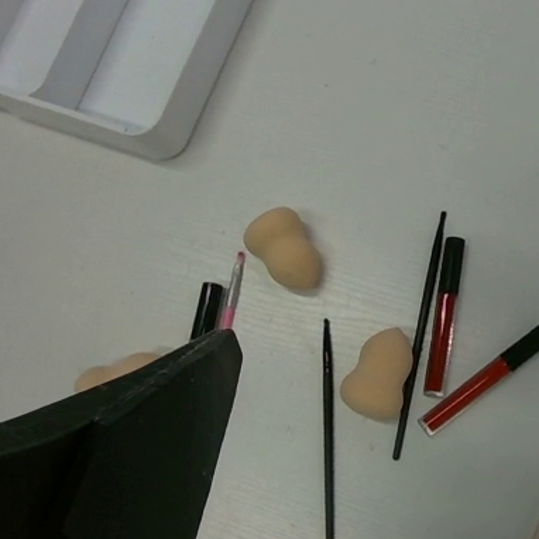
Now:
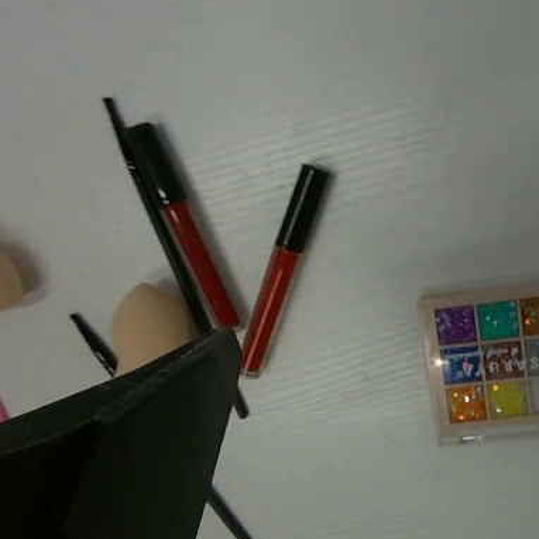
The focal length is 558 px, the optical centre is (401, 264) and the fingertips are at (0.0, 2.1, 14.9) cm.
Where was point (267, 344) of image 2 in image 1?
[452, 416]
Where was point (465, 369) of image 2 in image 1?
out of view
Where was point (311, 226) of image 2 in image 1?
[528, 358]
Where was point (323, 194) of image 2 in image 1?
out of view
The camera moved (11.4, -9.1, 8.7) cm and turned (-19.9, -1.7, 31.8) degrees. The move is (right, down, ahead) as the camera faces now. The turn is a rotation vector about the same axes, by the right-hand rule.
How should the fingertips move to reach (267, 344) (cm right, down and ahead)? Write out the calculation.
Match in image 1: (452, 416)
Lens distortion: small
Corrected for the turn = (452, 416) rotated by (19.9, 1.7, -31.8) degrees = (486, 175)
Disparity in x = 486 - 267 = 219 px
Pixels from centre = 486 - 401 = 85 px
Depth = (focal length × move right - pixels from centre × move ahead) / disparity = (558 × 11.4 - 85 × 8.7) / 219 = (6361.2 - 739.5) / 219 = 5621.7 / 219 = 25.7 cm
Right of the camera = (x - centre x) × depth / focal length = (267 - 401) × 25.7 / 558 = -6.2 cm
Down from the camera = (y - centre y) × depth / focal length = (344 - 264) × 25.7 / 558 = 3.7 cm
From the fingertips = (right, down, depth) - fingertips = (-6.2, 3.7, 25.7) - (0.0, 2.1, 14.9) = (-6.2, 1.6, 10.8) cm
Between the fingers? no
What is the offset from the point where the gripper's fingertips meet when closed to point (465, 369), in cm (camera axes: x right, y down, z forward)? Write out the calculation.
Match in image 1: out of view, so can't triangulate
Depth by eye ≈ 25.4 cm
Right of the camera = (x - centre x) × depth / focal length = (465 - 401) × 25.4 / 558 = 2.9 cm
Down from the camera = (y - centre y) × depth / focal length = (369 - 264) × 25.4 / 558 = 4.8 cm
From the fingertips = (right, down, depth) - fingertips = (2.9, 4.8, 25.4) - (0.0, 2.1, 14.9) = (2.9, 2.7, 10.5) cm
Between the fingers? no
